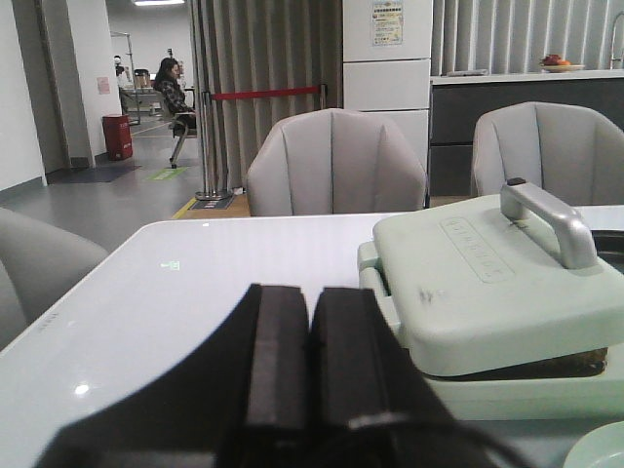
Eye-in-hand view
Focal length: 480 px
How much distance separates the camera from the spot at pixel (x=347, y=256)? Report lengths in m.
0.736 meters

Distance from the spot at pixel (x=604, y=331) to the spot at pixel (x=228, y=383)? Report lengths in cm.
33.1 centimeters

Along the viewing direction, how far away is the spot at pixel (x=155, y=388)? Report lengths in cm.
7.2 centimeters

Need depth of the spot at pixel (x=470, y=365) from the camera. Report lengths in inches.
13.0 inches

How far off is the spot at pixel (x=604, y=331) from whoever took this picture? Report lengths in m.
0.326 meters

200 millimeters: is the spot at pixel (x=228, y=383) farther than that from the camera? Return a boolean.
false

